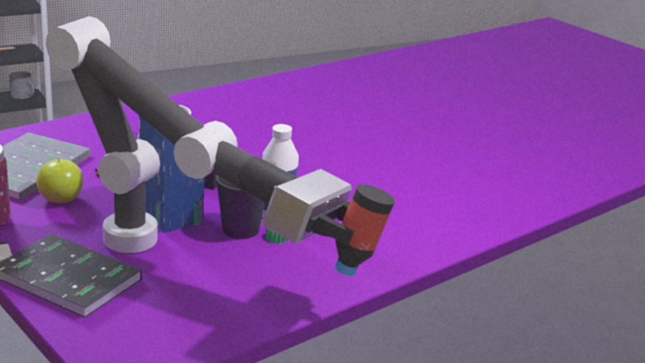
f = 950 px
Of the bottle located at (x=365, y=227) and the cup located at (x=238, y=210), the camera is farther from the cup.
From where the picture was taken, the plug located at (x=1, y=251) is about one hundred forty centimetres away.
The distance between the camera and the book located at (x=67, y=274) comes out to one hundred thirty-five centimetres.
